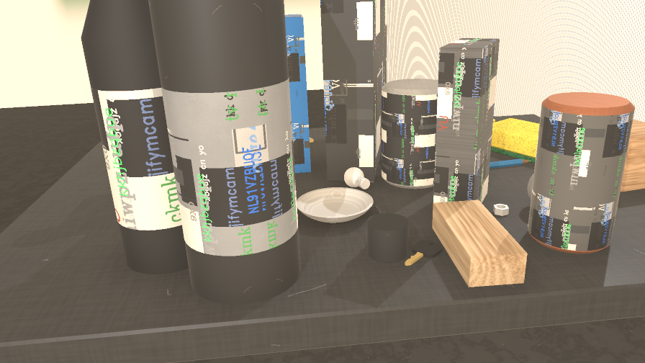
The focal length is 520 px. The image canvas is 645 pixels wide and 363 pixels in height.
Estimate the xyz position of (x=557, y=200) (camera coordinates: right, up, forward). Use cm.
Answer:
(18.9, -1.5, 41.4)

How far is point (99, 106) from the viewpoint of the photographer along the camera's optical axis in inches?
14.96

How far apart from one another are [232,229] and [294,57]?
28.9 centimetres

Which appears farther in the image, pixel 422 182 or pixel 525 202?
pixel 422 182

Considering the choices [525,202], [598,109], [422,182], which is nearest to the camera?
[598,109]

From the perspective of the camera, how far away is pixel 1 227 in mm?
2300

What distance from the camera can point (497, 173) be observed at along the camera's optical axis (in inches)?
23.87

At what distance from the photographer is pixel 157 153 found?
0.386 m

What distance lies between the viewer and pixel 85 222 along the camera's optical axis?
523 millimetres

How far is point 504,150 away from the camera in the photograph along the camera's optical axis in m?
0.666

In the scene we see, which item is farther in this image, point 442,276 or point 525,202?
point 525,202

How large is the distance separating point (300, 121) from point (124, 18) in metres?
0.281

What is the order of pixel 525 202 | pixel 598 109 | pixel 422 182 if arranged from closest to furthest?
pixel 598 109
pixel 525 202
pixel 422 182

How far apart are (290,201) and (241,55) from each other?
0.371 feet

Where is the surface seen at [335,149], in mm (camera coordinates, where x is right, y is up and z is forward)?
(15, 37, 588)

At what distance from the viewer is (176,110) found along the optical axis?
1.096 ft

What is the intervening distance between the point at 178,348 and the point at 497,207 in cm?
31.8

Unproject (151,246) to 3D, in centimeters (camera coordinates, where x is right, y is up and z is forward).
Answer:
(-13.6, -5.2, 41.1)

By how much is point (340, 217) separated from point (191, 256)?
5.91 inches

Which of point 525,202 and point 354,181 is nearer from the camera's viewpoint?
point 525,202

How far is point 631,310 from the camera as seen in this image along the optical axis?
15.20 inches

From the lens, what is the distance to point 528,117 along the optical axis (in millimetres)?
838

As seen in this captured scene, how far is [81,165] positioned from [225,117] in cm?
45.6
